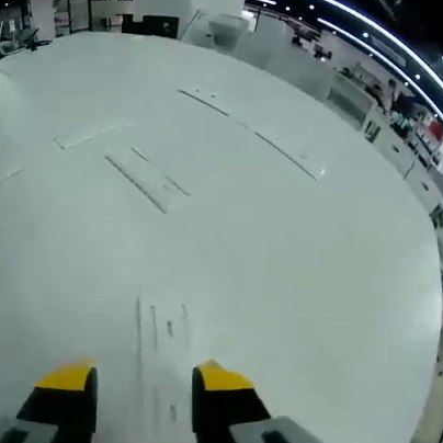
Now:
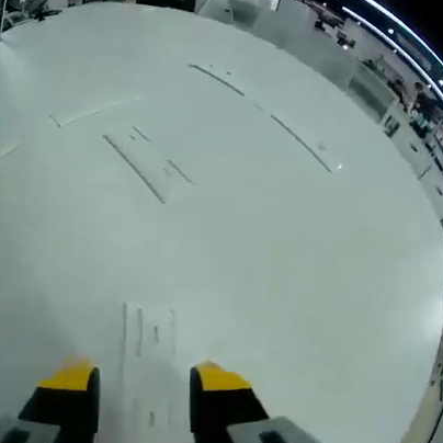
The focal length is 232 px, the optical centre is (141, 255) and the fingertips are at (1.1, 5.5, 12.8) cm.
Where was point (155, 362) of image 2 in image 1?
[171, 357]
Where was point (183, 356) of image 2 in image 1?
[197, 352]
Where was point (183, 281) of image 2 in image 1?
[190, 279]
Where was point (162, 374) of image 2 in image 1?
[178, 369]
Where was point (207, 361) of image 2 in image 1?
[209, 361]
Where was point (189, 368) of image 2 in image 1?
[191, 368]
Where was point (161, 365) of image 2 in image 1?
[177, 360]
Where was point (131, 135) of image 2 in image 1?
[130, 156]
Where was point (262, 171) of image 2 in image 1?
[251, 182]
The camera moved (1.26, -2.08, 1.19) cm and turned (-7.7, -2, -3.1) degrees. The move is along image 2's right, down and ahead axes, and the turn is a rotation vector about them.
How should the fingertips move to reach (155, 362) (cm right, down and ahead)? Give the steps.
Match in image 1: (171, 357)
Lens distortion: small
Without the rotation = (171, 357) rotated by (7.7, 2, 3.1) degrees = (173, 324)
Shift in y = 324 - 362 = -38 px
Pixels from centre = 324 - 255 = 69 px
Depth = (focal length × move down - pixels from centre × move ahead) / shift = (232 × (-2.08) - 69 × 1.19) / (-38) = (-482.56 - 82.11) / (-38) = -564.67 / (-38) = 14.9 cm
Right of the camera ≈ 1.0 cm
Down from the camera ≈ 7.5 cm
From the fingertips = (right, down, depth) - fingertips = (1.0, 7.5, 14.9) - (1.1, 5.5, 12.8) = (-0.1, 2.0, 2.1) cm
Between the fingers? no
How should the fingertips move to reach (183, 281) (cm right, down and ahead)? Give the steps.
Match in image 1: (190, 279)
Lens distortion: small
Without the rotation = (190, 279) rotated by (7.7, 2, 3.1) degrees = (198, 251)
Shift in y = 251 - 281 = -30 px
Pixels from centre = 251 - 255 = -4 px
Depth = (focal length × move down - pixels from centre × move ahead) / shift = (232 × (-2.08) - (-4) × 1.19) / (-30) = (-482.56 - (-4.76)) / (-30) = -477.8 / (-30) = 15.9 cm
Right of the camera = (x - centre x) × depth / focal length = (183 - 141) × 15.9 / 232 = 2.9 cm
Down from the camera = (y - centre y) × depth / focal length = (281 - 255) × 15.9 / 232 = 1.8 cm
From the fingertips = (right, down, depth) - fingertips = (2.9, 1.8, 15.9) - (1.1, 5.5, 12.8) = (1.8, -3.7, 3.1) cm
Between the fingers? no
